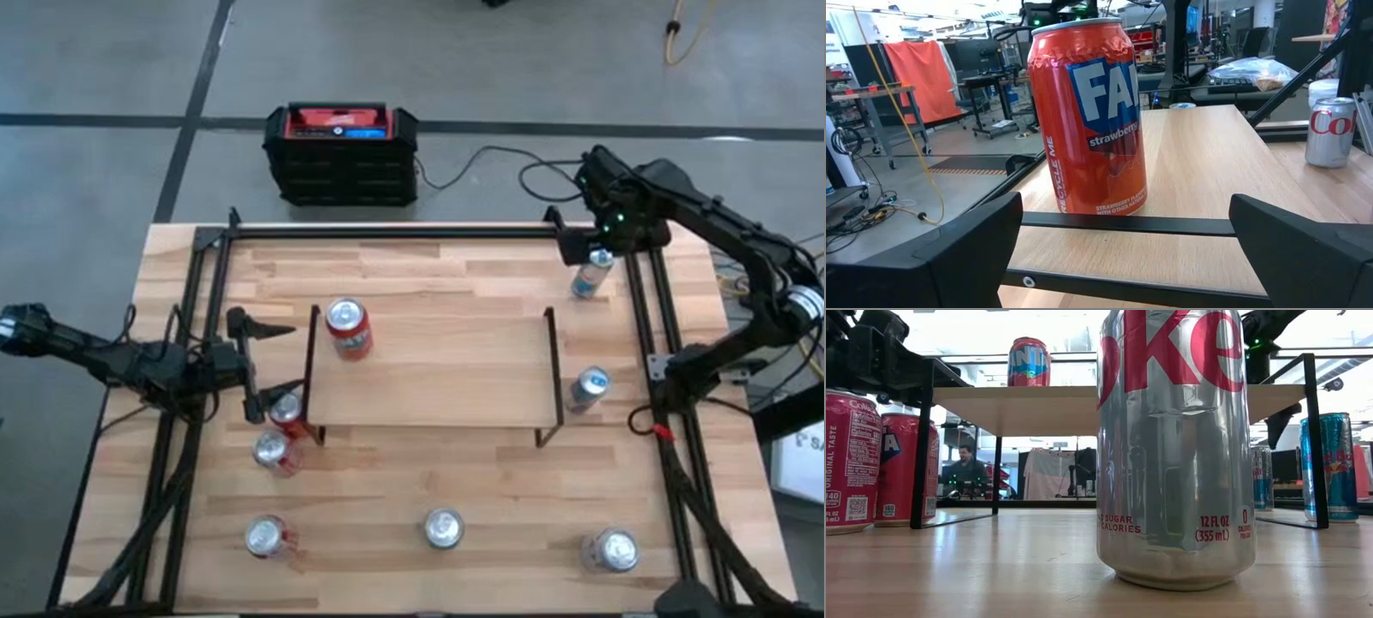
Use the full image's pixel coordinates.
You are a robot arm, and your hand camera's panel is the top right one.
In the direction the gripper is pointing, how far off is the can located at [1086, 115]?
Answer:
Roughly 6 cm ahead of the tips.
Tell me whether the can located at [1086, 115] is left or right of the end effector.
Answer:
Left, as far as I can tell.
